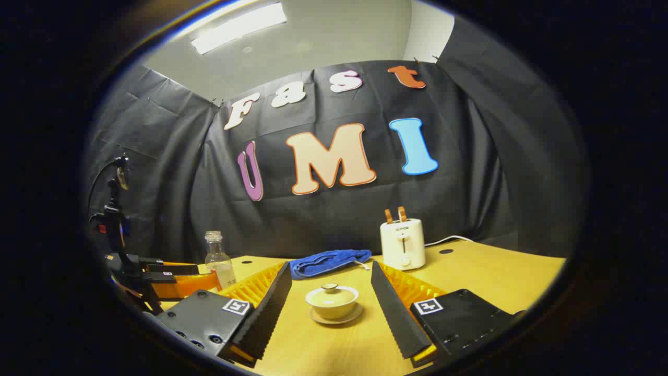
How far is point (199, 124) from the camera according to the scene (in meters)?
0.94

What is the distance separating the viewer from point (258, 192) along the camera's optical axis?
80.3 centimetres

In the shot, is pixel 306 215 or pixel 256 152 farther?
pixel 256 152

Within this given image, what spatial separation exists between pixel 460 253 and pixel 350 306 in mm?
499

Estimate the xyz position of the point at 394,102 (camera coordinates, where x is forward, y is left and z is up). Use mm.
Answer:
(724, -321, 541)

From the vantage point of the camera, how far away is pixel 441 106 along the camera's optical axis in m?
0.66

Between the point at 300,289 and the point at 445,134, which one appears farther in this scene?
the point at 445,134

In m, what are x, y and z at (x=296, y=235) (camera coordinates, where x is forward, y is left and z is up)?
(0.762, 0.177, -0.234)

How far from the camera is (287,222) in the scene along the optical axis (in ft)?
2.52

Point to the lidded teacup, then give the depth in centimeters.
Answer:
[332, 301], 20.8 centimeters

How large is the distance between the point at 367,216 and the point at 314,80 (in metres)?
1.00

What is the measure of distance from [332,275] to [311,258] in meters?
0.12

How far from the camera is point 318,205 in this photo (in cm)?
74.2

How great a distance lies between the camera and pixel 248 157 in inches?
33.29

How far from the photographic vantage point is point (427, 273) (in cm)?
37.1

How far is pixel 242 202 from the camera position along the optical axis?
2.701 feet

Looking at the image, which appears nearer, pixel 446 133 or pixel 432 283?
pixel 432 283

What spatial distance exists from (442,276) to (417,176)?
48.4 centimetres
